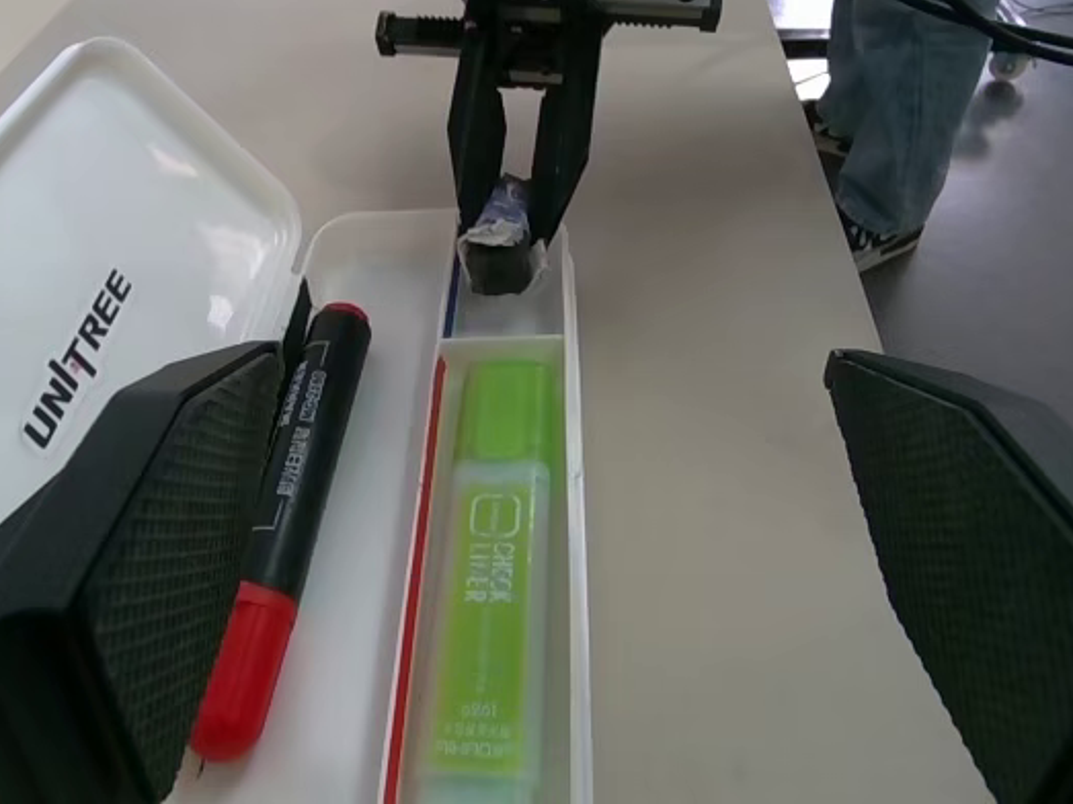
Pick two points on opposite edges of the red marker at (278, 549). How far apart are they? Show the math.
Physical size ~ 13.7 cm
Edge pixels: (220, 761), (346, 305)
Size in pixels = sqrt((346 - 220)**2 + (761 - 305)**2) = 473 px
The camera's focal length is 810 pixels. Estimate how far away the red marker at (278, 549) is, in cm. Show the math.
Depth = focal length * physical size / size in pixels = 810 * 13.7 / 473 = 23.5 cm
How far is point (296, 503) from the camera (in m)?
0.224
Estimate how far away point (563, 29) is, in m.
0.257
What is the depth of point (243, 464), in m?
0.087
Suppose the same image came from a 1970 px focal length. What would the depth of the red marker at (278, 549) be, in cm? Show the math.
Depth = focal length * physical size / size in pixels = 1970 * 13.7 / 473 = 57.1 cm
